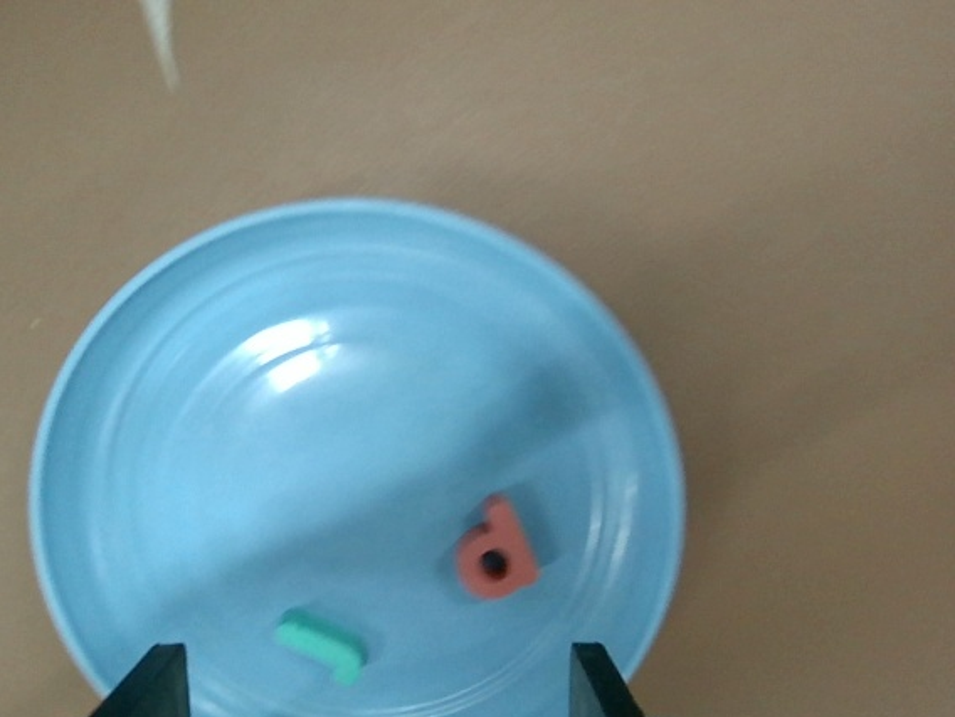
**Question:** Is the teal hook letter @ (325, 640) less or more of a hazard to an arm working on the right side of the view than to one on the left?
**Answer:** less

**Question:** Of the red letter @ (496, 557) or the teal hook letter @ (325, 640), which one would someone be wrong to call the one on the left in this photo?
**Answer:** the red letter

